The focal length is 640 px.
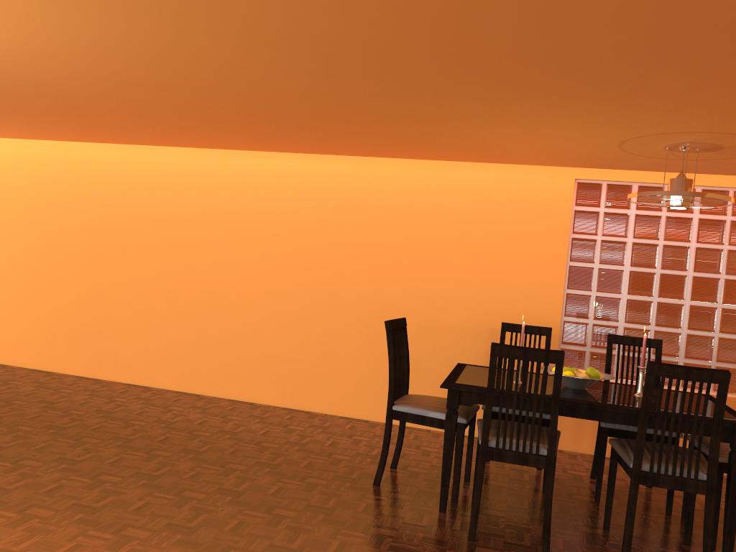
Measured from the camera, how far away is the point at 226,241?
4588mm

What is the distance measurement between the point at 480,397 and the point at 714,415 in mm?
894

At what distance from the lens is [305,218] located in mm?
4444

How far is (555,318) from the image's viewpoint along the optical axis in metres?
4.04

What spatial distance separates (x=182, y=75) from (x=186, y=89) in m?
0.22

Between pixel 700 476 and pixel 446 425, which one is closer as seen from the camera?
pixel 700 476

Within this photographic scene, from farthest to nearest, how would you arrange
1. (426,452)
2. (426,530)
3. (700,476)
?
(426,452)
(426,530)
(700,476)

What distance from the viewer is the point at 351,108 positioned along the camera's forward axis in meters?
2.71

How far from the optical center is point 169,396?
177 inches

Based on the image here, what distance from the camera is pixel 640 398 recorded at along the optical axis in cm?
285

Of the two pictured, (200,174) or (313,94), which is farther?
(200,174)

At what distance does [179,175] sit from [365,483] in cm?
273

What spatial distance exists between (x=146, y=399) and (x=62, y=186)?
1851mm

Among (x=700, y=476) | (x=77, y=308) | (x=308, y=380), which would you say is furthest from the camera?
(x=77, y=308)

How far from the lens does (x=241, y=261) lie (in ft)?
15.0

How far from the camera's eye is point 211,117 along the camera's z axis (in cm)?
316

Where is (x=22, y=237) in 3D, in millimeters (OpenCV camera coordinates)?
(-2713, -302, 5007)

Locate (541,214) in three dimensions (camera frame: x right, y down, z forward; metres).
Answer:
(1.11, -0.39, 4.06)

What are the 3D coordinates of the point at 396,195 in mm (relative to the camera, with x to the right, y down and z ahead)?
(191, -544, 4289)

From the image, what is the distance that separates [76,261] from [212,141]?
178 cm

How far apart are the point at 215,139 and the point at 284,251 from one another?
990 millimetres

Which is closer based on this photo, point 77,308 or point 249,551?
point 249,551

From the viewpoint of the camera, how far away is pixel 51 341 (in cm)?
494
